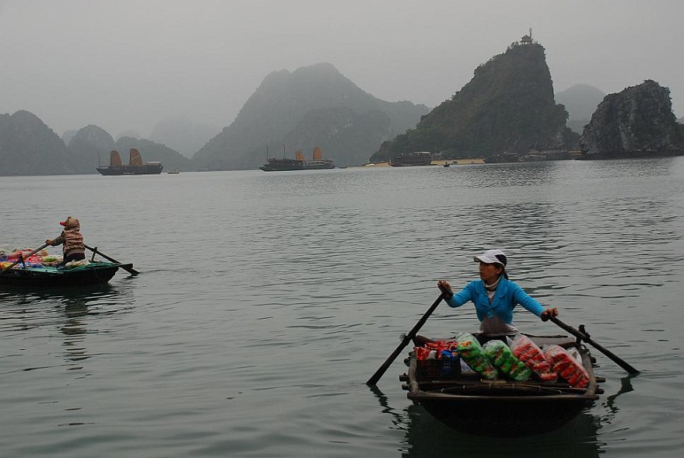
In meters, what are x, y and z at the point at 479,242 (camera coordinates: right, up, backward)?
(5.97, -0.57, -29.38)

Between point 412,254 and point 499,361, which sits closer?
point 499,361

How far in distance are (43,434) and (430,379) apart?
5348 millimetres

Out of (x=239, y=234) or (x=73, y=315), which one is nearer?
(x=73, y=315)

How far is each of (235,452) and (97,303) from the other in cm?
1175

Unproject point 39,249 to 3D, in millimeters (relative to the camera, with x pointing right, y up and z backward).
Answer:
(-9727, -675, -21781)

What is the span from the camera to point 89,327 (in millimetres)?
15875

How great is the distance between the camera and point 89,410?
399 inches

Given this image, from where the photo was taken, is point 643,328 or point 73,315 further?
point 73,315

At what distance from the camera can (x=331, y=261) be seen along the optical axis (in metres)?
25.1

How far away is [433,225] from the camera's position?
37.4 metres

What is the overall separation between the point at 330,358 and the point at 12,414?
528cm

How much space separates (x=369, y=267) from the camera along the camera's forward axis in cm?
2339

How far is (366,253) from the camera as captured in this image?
2714 cm

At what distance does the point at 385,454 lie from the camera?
8.47 metres

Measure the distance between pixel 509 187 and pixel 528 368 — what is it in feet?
233

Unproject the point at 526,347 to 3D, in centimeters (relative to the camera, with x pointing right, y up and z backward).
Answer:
(227, -145, -833)

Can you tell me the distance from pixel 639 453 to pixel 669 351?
177 inches

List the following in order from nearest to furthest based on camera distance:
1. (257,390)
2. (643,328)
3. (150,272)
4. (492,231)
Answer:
(257,390) < (643,328) < (150,272) < (492,231)

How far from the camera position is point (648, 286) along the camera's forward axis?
1798 cm

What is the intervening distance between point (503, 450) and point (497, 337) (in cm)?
167

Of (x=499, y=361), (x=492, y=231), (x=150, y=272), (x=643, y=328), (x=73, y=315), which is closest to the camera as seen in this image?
(x=499, y=361)

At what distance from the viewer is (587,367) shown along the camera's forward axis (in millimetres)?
9016
